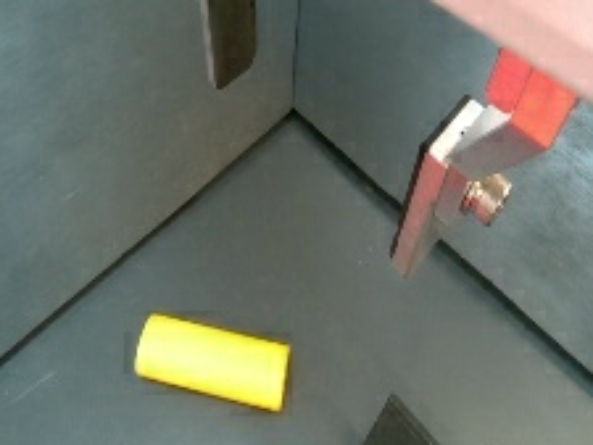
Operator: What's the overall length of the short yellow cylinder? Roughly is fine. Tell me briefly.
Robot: I'd say 102 millimeters.
